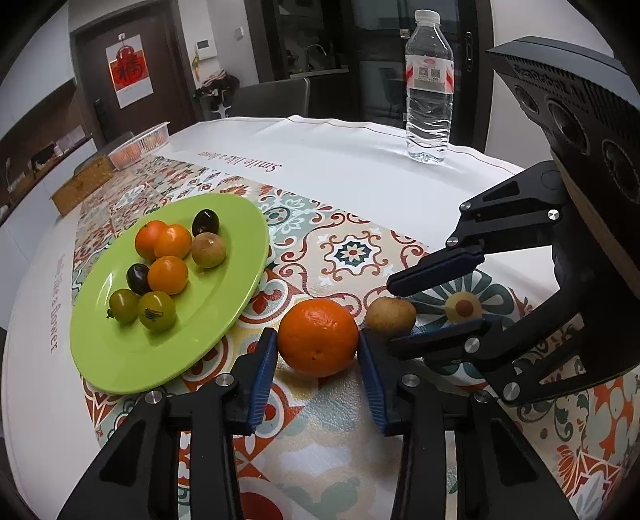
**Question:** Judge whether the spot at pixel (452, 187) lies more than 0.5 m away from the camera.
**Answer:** No.

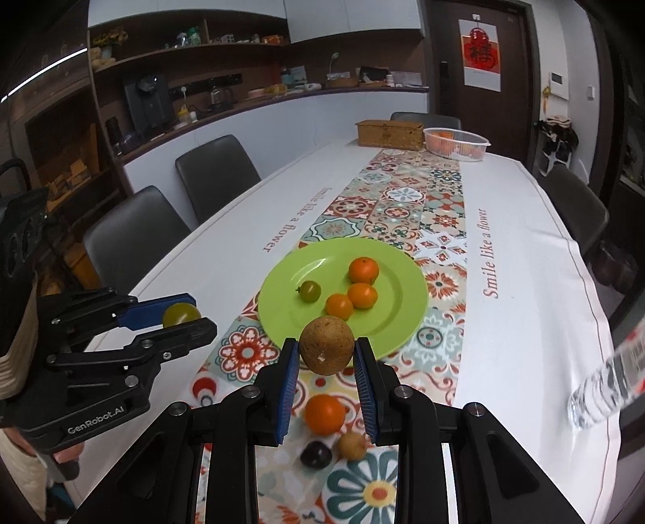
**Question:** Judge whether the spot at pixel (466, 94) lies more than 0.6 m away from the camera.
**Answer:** Yes.

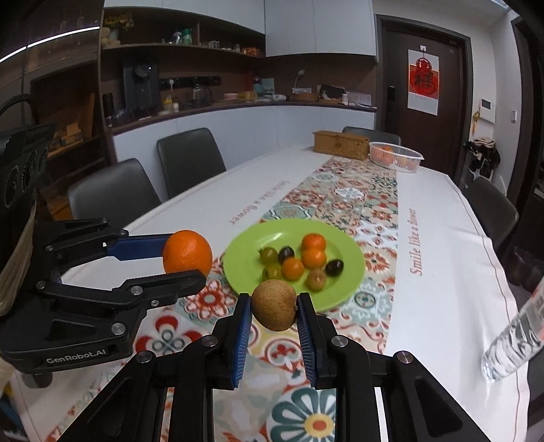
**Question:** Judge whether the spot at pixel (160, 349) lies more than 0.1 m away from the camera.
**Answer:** Yes.

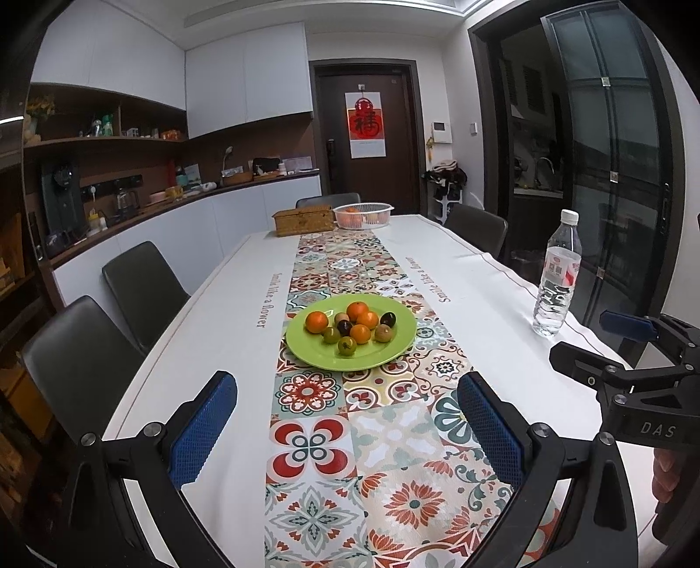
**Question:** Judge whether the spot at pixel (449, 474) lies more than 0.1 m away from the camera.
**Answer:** Yes.

